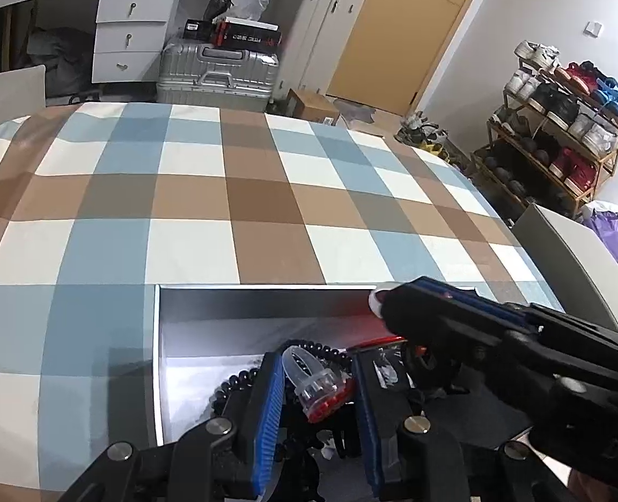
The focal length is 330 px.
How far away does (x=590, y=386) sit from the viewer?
0.174ft

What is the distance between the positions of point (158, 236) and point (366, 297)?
0.15 m

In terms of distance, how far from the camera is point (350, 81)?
202.5 cm

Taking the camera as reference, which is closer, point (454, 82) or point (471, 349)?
point (471, 349)

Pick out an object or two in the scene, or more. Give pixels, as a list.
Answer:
- clear plastic ring (312,381)

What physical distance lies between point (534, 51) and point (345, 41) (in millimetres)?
937

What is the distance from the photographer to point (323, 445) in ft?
0.46

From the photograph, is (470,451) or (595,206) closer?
(470,451)

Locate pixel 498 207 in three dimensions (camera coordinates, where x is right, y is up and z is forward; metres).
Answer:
(0.944, 0.236, 1.455)

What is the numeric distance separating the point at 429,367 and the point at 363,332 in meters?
0.04

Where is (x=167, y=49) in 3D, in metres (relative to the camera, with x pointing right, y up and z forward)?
(-0.544, 0.794, 1.021)

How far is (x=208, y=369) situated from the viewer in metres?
0.17

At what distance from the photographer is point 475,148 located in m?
1.85

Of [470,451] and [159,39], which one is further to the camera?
[159,39]

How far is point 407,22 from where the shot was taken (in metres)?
1.74

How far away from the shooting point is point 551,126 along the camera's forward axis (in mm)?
1199

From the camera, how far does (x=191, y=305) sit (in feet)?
0.44

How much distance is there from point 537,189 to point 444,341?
1.62m
